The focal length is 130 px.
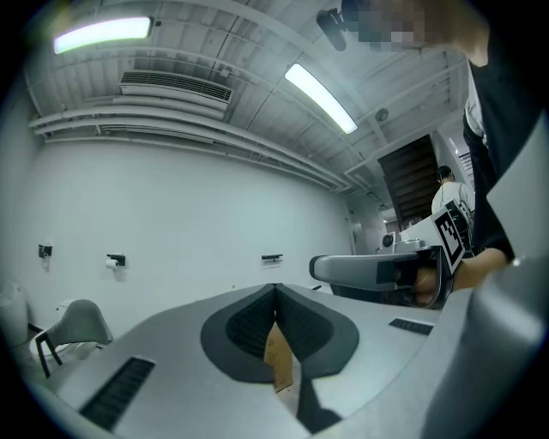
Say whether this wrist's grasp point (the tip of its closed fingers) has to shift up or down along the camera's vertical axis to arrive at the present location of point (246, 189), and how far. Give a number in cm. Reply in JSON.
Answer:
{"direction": "up", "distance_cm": 48.4}

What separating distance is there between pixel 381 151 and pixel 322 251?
2248mm

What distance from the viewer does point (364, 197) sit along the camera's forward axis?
405.2cm

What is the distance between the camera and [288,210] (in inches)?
84.96

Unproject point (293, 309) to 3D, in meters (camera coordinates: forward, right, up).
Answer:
(0.080, 0.015, -0.064)

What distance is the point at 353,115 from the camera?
1432 millimetres

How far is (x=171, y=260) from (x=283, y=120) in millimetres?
2292

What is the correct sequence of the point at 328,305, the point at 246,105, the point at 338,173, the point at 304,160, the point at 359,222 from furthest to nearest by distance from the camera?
the point at 359,222 > the point at 338,173 > the point at 304,160 > the point at 246,105 > the point at 328,305

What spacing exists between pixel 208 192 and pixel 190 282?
3.462 ft

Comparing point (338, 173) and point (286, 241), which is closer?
point (286, 241)

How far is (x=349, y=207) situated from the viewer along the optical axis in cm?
359.7

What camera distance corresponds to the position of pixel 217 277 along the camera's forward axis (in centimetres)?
130.0

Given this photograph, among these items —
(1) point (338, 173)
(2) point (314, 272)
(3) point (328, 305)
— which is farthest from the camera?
(1) point (338, 173)

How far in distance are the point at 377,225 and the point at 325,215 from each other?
3448 mm

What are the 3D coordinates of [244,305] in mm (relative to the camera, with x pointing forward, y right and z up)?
(71, -17, -54)

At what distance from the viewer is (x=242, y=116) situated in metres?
1.516

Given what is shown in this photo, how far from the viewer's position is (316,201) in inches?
106.35

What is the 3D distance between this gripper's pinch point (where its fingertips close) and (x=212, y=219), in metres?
1.515

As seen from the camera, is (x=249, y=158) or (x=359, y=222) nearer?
(x=249, y=158)

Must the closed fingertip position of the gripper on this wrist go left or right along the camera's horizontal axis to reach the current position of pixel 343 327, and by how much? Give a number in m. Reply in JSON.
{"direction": "right", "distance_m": 0.025}

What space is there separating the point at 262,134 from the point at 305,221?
167.9 cm

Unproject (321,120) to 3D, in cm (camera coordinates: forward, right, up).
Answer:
(140.8, 64.8, 130.2)

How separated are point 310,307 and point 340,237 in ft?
10.731

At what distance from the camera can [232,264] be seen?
1.432 meters

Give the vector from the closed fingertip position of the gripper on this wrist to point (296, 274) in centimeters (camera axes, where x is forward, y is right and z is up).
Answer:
(177.6, 36.5, -80.9)

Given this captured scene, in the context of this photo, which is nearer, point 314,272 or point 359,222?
point 314,272

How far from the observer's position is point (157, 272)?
3.209ft
